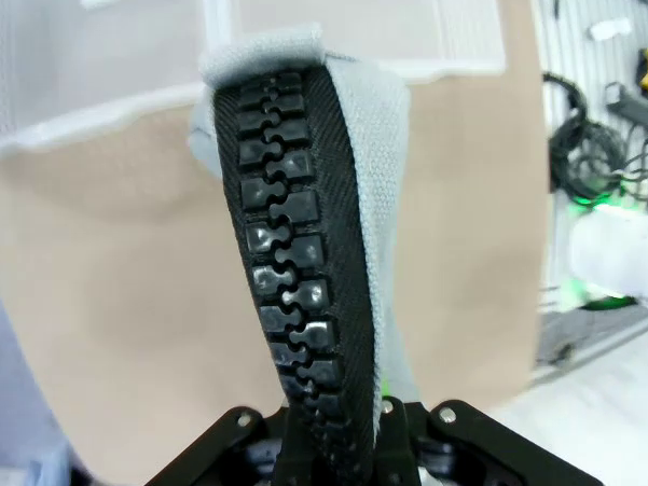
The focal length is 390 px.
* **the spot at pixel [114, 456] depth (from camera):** 372 mm
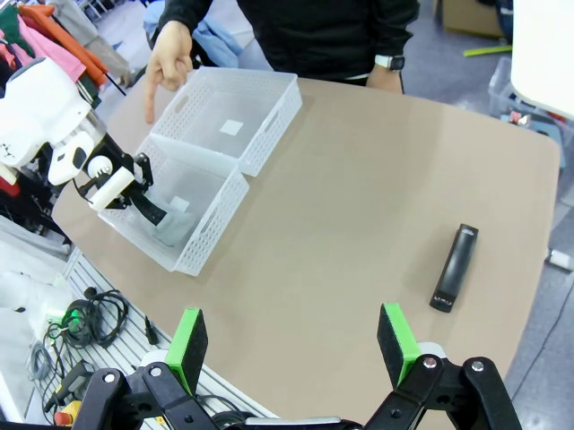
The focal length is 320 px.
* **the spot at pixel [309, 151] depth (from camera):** 589 mm
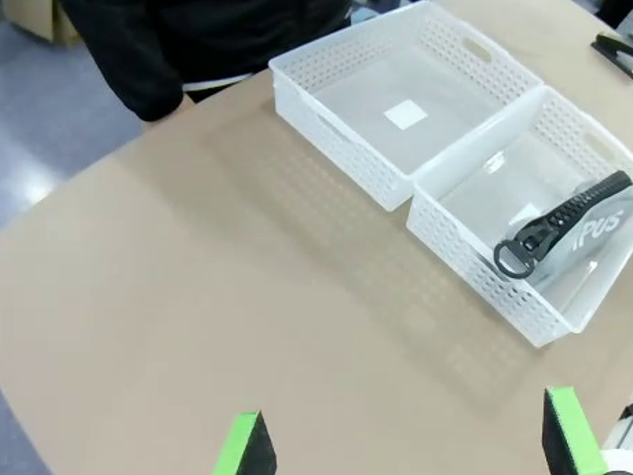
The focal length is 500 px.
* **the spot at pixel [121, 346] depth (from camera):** 427 mm
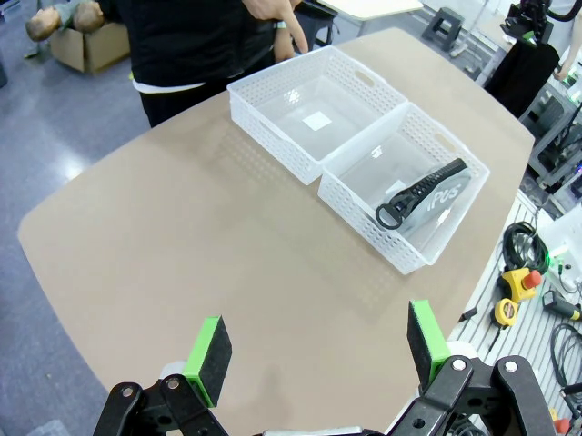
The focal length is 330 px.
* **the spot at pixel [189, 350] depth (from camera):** 382 mm
